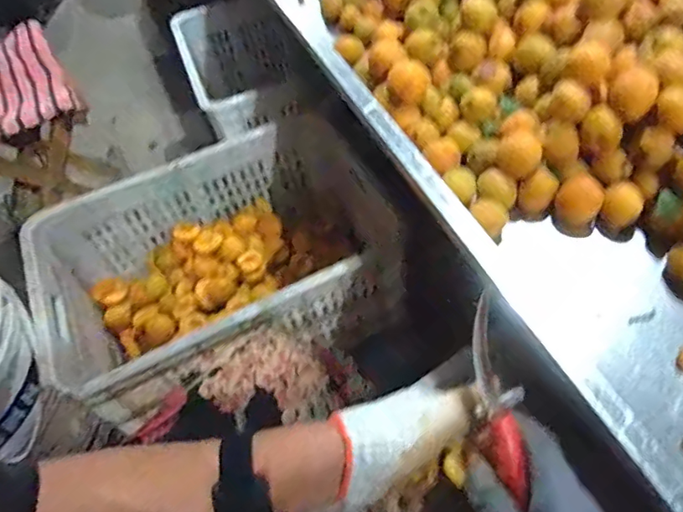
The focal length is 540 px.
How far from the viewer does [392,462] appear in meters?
0.344

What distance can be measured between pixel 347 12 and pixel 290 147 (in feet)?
0.941

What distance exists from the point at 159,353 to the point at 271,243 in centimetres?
38.6

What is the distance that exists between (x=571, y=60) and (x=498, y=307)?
294mm

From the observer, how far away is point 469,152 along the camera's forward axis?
0.658 meters

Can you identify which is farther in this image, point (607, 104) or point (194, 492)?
point (607, 104)

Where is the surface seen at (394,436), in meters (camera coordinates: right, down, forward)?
(0.034, 0.116, 0.343)

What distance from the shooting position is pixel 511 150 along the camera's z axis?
60.7 cm

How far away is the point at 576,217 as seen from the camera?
1.956 feet

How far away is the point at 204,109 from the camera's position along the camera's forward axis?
1.077 meters

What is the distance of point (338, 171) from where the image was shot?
3.532 ft

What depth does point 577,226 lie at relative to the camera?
1.964 feet

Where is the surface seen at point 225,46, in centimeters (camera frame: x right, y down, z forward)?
(-26.5, -48.7, 127.9)

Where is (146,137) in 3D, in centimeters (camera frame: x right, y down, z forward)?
(-50.7, -31.0, 146.1)

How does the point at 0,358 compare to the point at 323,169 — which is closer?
the point at 0,358

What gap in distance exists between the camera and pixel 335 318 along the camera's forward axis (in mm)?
874

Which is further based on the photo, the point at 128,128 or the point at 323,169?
the point at 128,128

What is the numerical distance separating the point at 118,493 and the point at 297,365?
196 mm

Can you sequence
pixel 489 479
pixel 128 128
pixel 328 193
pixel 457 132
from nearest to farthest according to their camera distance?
pixel 489 479 → pixel 457 132 → pixel 328 193 → pixel 128 128

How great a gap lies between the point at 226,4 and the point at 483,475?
4.010 ft

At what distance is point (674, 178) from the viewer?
562 mm

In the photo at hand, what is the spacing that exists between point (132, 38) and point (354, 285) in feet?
3.935

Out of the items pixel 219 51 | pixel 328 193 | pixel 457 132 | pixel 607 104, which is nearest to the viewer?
pixel 607 104
